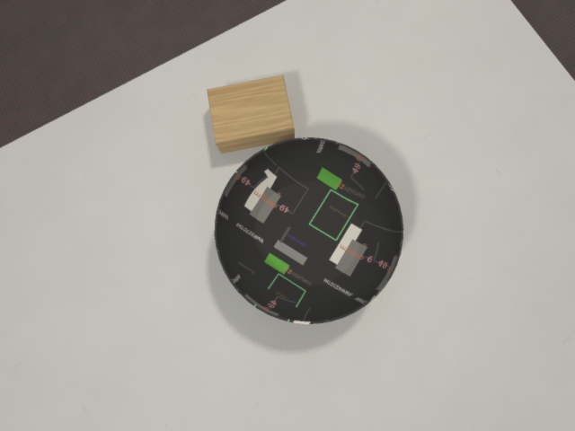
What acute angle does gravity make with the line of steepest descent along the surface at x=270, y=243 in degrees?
90
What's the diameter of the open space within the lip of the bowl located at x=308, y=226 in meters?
0.118
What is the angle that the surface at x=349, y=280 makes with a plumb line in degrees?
49
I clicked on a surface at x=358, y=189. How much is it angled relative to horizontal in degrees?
44
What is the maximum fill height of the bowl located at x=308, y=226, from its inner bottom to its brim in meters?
0.029
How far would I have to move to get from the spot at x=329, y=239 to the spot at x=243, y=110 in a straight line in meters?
0.111
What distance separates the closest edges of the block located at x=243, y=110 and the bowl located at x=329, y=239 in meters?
0.017
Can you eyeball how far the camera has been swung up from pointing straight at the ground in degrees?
11
